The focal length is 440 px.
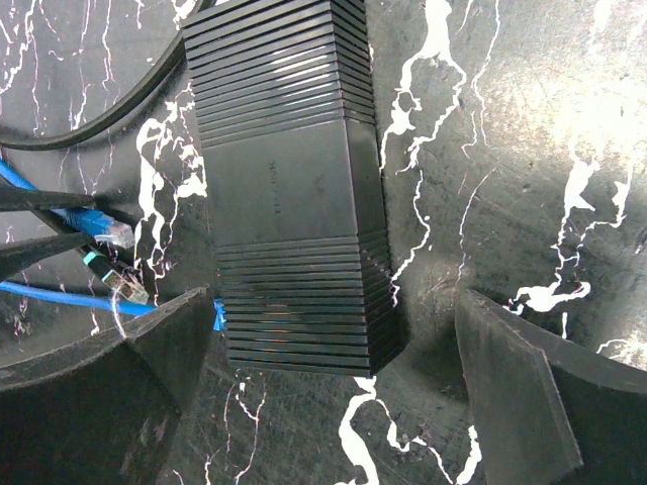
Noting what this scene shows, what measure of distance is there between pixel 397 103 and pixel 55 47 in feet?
0.69

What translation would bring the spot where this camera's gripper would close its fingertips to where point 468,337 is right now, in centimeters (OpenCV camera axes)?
(4.1, 1.0, -2.1)

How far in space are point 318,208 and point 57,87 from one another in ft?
0.66

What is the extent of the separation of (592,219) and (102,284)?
0.825 ft

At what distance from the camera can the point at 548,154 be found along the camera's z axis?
13.8 centimetres

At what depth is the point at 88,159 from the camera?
0.839 feet

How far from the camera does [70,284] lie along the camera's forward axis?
0.917 feet

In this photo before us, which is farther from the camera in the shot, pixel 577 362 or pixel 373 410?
pixel 373 410

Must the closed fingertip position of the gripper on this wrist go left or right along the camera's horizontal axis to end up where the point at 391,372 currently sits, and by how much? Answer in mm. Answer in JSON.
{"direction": "right", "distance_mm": 25}

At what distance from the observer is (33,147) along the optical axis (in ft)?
0.87

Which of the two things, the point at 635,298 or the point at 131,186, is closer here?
the point at 635,298

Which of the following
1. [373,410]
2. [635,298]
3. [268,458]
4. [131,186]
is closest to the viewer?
[635,298]

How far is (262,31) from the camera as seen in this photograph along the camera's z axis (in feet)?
0.52

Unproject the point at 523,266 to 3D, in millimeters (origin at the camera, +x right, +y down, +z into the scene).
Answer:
(69, 8, 146)

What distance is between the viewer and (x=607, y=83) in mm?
128

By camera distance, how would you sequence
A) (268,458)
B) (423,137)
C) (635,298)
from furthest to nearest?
(268,458), (423,137), (635,298)

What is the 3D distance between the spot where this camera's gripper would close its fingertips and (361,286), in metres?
0.01

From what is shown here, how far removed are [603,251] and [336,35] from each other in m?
0.11

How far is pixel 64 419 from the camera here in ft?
0.25

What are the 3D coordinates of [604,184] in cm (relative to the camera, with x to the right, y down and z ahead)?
(8.8, -1.8, 13.1)

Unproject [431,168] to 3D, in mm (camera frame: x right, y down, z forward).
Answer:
(40, -27, 158)

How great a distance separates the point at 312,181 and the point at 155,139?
11.3 centimetres

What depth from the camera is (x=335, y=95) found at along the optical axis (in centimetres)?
14.6

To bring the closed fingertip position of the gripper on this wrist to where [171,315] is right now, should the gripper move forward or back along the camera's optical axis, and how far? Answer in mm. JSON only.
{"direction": "back", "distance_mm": 32}

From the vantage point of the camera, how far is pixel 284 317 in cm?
16.6

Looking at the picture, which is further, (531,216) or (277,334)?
(277,334)

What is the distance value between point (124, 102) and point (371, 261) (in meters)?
0.15
